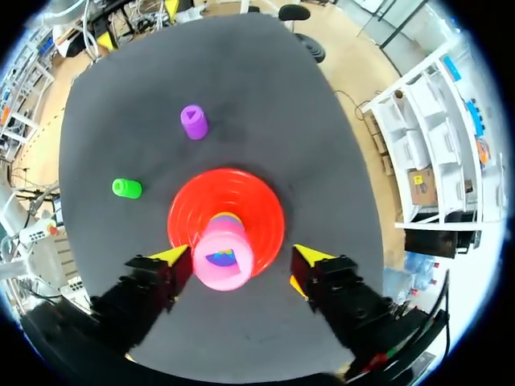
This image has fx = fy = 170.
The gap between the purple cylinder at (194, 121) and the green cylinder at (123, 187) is 10.7 cm.
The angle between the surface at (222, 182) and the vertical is 88°.
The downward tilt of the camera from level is 81°.
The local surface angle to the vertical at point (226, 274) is 83°.
